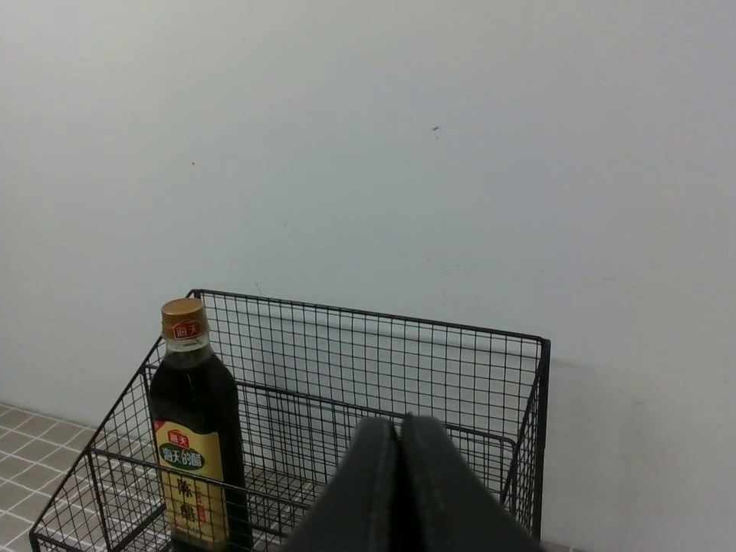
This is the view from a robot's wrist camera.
What gripper opening do I need for the gold cap?
=> 1.4 in.
How far do you reckon the small bottle at [192, 386] is from the gold cap at [182, 313]?
=> 2.4 in.
